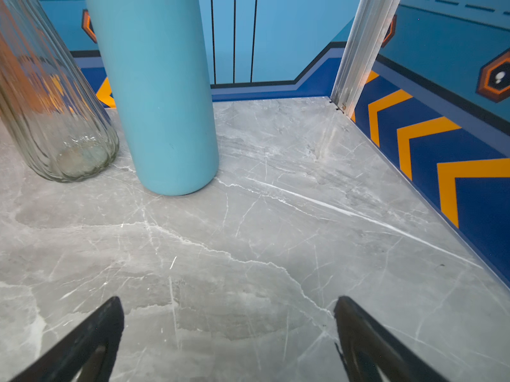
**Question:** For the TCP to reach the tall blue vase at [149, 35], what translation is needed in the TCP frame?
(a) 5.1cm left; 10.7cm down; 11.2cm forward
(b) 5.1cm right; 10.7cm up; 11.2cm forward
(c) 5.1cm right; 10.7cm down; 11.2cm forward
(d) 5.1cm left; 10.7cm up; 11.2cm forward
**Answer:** (d)

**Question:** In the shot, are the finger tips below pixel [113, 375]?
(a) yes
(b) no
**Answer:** (b)

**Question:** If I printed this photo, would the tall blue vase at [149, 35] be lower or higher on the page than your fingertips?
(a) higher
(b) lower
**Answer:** (a)

